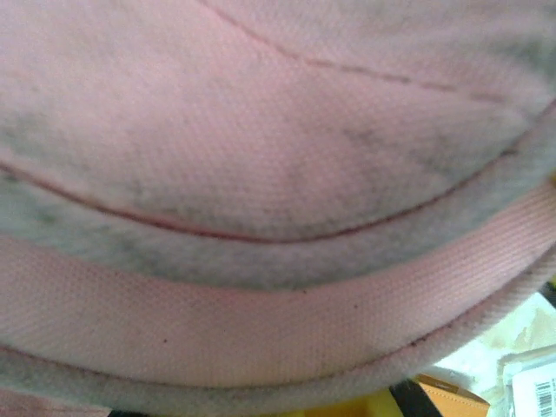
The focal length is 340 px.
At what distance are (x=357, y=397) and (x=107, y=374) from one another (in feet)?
0.14

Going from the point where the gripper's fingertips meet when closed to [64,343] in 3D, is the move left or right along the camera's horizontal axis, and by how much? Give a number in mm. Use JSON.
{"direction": "left", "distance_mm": 35}

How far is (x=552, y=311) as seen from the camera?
26.0 cm

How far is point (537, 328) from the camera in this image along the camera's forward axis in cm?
25.5

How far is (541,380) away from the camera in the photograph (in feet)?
0.83

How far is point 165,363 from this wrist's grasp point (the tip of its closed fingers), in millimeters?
43

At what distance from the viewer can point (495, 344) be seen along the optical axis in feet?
0.79

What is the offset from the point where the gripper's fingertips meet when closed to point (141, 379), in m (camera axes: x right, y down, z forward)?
(-0.022, -0.007, -0.038)

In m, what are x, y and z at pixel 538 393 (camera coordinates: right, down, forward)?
(0.197, 0.135, 0.251)

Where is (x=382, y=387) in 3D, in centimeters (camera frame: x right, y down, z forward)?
(1.9, 3.0, 5.8)

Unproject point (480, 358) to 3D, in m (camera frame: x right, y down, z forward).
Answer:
(0.147, 0.103, 0.238)

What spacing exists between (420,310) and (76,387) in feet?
0.20

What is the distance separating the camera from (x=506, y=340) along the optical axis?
0.804 feet

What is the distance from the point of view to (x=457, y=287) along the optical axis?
63 millimetres

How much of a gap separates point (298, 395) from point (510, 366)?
0.874 feet

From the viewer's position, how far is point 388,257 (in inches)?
2.43

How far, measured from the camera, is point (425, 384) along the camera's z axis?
206 mm

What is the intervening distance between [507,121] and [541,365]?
0.28 metres

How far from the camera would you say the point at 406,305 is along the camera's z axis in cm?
6.1

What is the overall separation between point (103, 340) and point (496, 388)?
0.947 feet

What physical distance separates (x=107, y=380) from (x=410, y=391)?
0.05 metres
